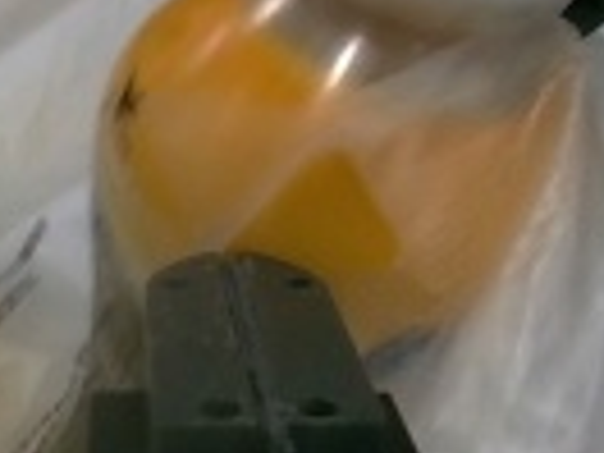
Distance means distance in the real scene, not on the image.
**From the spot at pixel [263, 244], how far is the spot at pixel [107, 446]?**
4.3 cm.

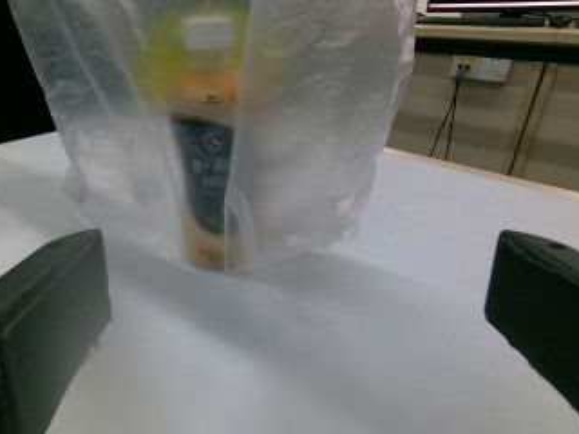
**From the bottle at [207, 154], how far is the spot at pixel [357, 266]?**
13.5 cm.

